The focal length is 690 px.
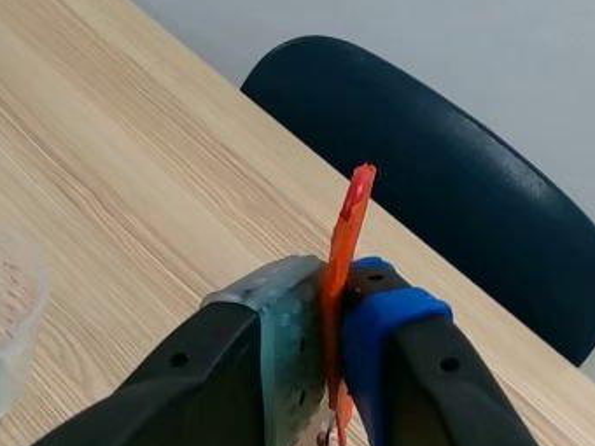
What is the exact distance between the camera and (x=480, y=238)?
0.63 metres

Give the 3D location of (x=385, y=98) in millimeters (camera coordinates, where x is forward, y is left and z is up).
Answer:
(685, -88, 123)

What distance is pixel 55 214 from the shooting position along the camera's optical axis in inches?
20.61

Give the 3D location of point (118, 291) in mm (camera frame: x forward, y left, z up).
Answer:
(485, 120, -47)

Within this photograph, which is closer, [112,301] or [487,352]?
[112,301]

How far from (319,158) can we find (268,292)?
0.57m

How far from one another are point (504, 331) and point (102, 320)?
12.56 inches

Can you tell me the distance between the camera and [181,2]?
0.96 metres

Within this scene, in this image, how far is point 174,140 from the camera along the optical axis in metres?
0.63

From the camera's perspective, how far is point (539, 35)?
1.07 metres

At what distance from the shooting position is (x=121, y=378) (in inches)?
17.14

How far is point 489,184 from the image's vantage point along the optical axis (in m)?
0.64

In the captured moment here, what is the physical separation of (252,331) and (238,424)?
1.3 cm

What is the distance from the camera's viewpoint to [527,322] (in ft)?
1.97

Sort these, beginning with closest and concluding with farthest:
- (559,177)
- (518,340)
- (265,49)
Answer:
(518,340)
(265,49)
(559,177)

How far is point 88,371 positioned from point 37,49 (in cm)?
35.7

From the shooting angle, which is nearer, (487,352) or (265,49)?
(487,352)
